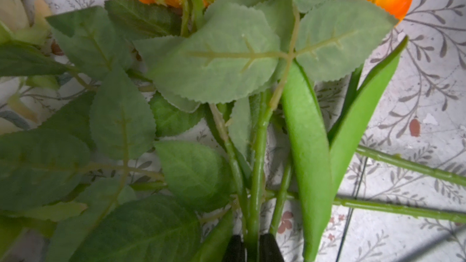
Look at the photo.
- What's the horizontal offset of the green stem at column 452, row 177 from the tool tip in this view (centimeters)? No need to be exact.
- 12 cm to the right
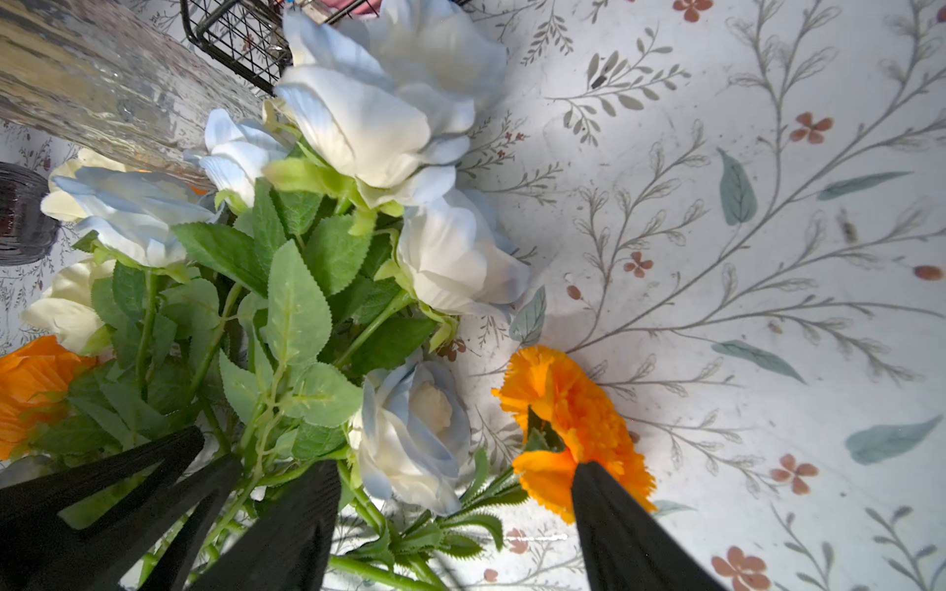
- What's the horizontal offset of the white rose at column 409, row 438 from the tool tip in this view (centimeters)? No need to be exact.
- 2 cm to the left
